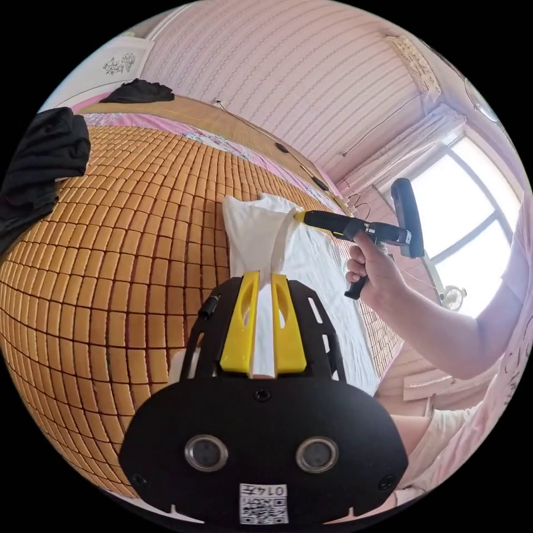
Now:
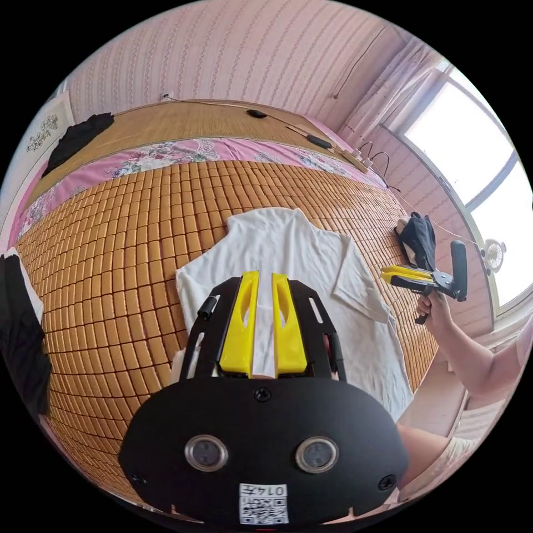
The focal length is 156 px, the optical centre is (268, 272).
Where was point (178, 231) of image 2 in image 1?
[230, 185]
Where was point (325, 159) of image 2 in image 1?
[321, 196]
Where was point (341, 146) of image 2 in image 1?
[335, 193]
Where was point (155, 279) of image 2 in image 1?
[210, 199]
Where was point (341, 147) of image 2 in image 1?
[335, 194]
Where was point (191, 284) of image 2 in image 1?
[236, 212]
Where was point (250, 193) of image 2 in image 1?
[274, 190]
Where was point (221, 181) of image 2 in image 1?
[257, 176]
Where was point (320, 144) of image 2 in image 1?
[321, 185]
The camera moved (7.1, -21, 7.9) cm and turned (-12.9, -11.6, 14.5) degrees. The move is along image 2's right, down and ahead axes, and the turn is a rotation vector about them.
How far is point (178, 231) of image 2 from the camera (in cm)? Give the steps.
Same point in image 1: (230, 185)
Lens distortion: too large to triangulate
Estimated depth ≈ 25.5 cm
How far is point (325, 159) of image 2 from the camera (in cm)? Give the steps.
Same point in image 1: (321, 196)
Lens distortion: too large to triangulate
Estimated depth ≈ 60.6 cm
